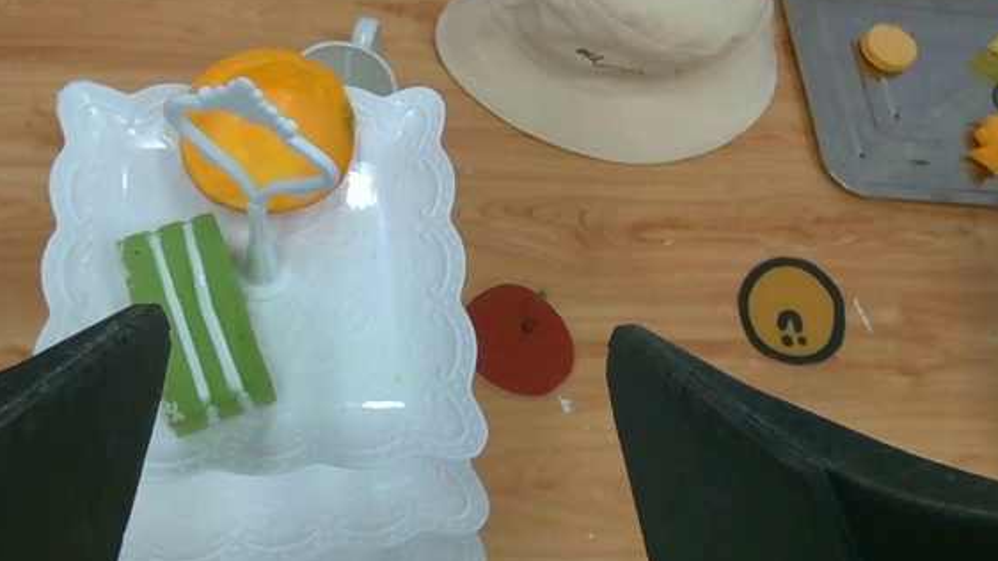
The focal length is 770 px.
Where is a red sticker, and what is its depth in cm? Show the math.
Location: (524, 345)
Edges: (513, 284), (532, 394)
Span in pixels = √((532 − 513)² + (394 − 284)²) = 112 px
Real span ≈ 8.0 cm
Depth = focal length × real span / span in pixels = 770 × 8.0 / 112 = 55.0 cm
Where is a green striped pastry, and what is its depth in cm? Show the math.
Location: (180, 267)
Edges: (164, 225), (225, 418)
Span in pixels = √((225 − 164)² + (418 − 225)²) = 202 px
Real span ≈ 6.6 cm
Depth = focal length × real span / span in pixels = 770 × 6.6 / 202 = 25.2 cm
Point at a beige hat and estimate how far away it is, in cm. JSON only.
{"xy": [604, 36], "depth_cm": 55.9}
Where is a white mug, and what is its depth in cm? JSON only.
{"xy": [352, 57], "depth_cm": 53.2}
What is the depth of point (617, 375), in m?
0.141
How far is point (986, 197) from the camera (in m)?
0.635
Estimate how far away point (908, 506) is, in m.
0.063
